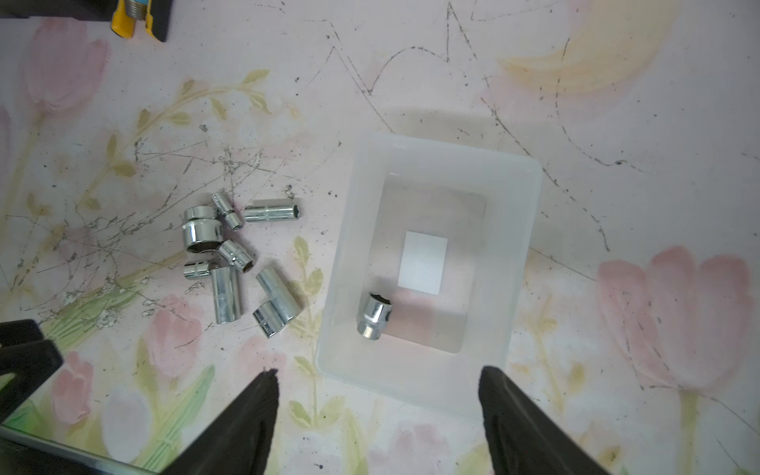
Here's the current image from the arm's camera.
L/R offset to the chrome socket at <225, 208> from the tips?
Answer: It's 0.142 meters left.
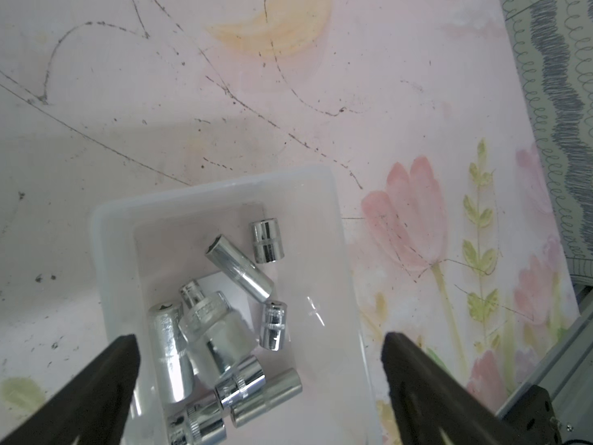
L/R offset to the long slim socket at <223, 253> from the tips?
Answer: It's 0.023 meters left.
